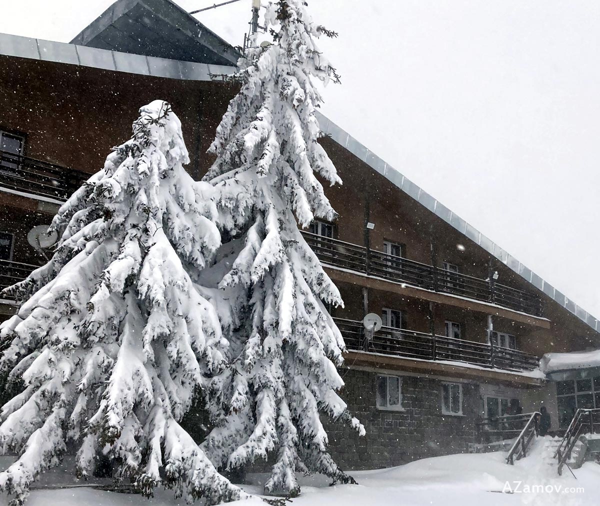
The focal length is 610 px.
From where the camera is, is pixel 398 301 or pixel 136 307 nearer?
pixel 136 307

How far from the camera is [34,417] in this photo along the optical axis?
360 inches

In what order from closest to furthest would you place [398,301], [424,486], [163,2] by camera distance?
[424,486] < [163,2] < [398,301]

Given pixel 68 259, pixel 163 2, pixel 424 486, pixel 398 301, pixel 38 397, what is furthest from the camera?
pixel 398 301

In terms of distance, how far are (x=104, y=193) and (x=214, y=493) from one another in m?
4.99

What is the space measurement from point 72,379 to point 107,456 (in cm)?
150

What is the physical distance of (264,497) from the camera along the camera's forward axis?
413 inches

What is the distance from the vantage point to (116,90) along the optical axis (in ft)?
56.6

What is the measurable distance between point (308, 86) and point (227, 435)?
24.8 feet

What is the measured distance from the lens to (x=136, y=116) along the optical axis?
58.3ft

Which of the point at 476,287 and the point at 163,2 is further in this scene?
the point at 476,287

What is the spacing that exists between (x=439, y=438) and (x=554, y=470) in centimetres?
408

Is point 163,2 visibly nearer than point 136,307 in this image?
No

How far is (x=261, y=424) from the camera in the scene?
36.7 feet

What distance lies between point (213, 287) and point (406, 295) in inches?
437

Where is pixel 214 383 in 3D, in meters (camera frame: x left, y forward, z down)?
(1.58, 11.26, 2.40)

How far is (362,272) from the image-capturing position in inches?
817

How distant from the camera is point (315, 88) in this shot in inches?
542

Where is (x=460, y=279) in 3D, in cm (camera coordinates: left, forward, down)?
(-667, 2542, 112)

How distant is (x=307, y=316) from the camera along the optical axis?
1227 cm

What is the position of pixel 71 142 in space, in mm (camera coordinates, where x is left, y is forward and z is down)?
(6260, 16797, -3044)

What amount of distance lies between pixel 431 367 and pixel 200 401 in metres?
11.6

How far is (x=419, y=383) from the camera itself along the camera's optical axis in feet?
73.5
